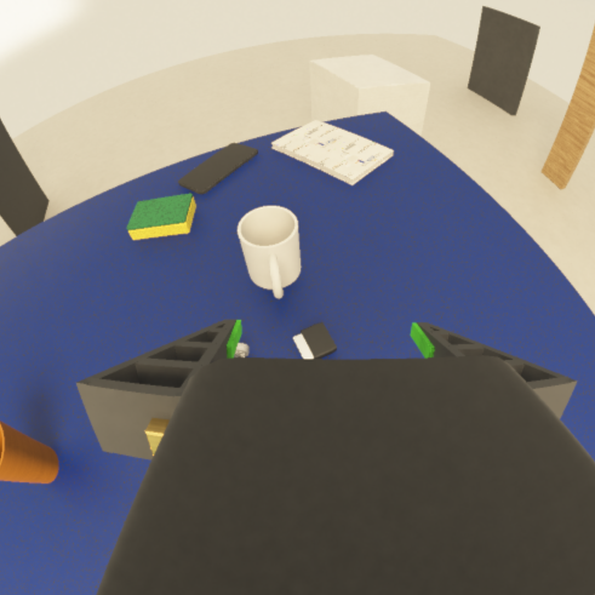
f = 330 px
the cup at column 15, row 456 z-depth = 8.4 in.
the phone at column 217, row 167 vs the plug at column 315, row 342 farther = The phone.
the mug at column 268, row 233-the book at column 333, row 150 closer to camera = The mug.
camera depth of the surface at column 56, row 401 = 12.9 in.
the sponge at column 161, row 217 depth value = 17.9 in.
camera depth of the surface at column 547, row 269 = 15.7 in.
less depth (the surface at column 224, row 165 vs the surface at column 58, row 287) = The surface at column 58, row 287.
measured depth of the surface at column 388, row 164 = 21.3 in.
